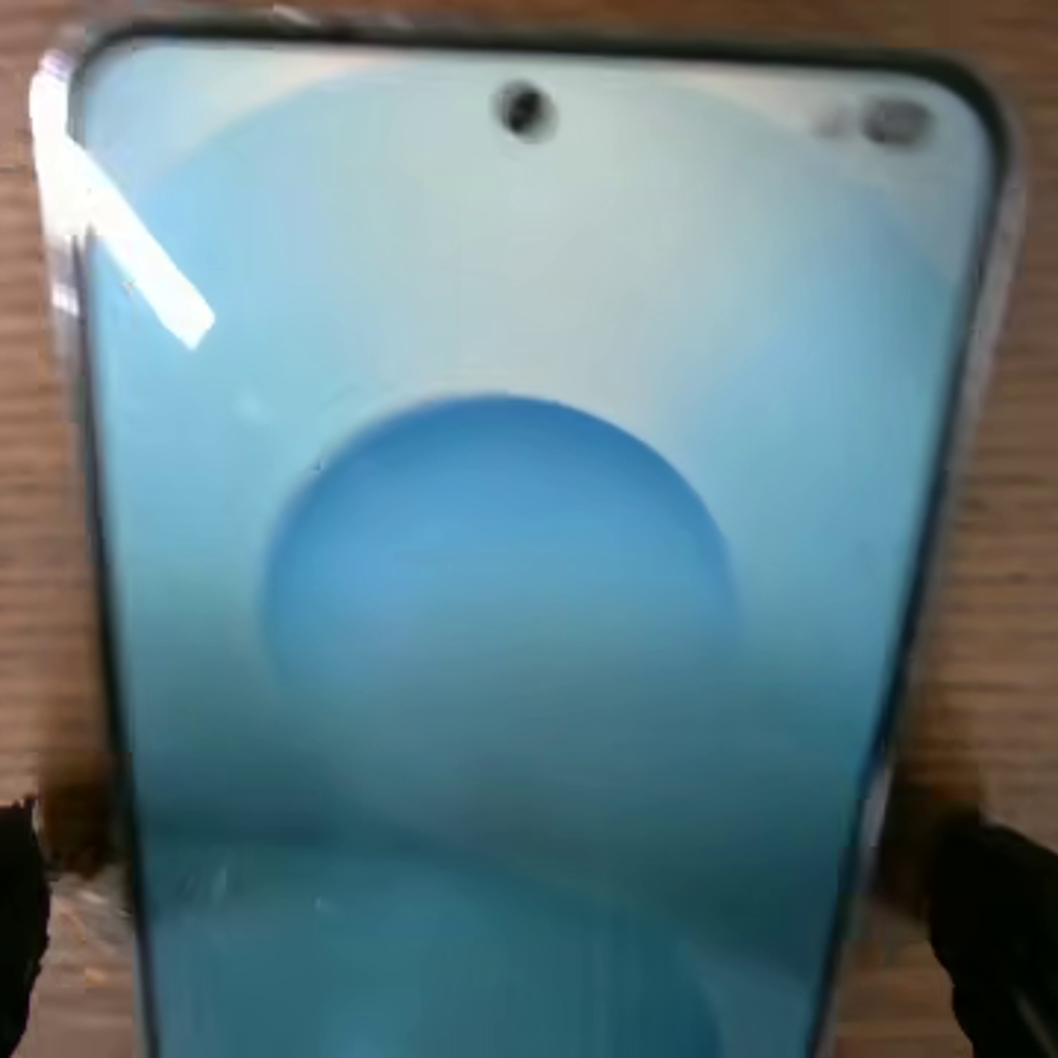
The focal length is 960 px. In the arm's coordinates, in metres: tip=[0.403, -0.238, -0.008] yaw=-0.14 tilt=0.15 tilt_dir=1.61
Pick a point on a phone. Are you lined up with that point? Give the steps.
Phone: at (524, 304)
Going straight down, the gripper lands at: (501, 868)
Offset right in the image: about 0.001 m
Offset up in the image: about 0.056 m
Image right, in the arm's axes = (cos(yaw), sin(yaw)) = (cos(-0.14), sin(-0.14)) = (0.990, -0.140)
Image up, in the arm's axes = (-sin(yaw), cos(yaw)) = (0.140, 0.990)
Move = offset right * image right + offset up * image up = 0.001 * (0.990, -0.140) + 0.056 * (0.140, 0.990) = (0.009, 0.055) m
New position = tip + move = (0.403, -0.238) + (0.009, 0.055) = (0.412, -0.183) m
Length of the move = sqrt(0.009^2 + 0.055^2) = 0.056 m
Lined up (within 0.02 m)? 0.056 >= 0.02, so no
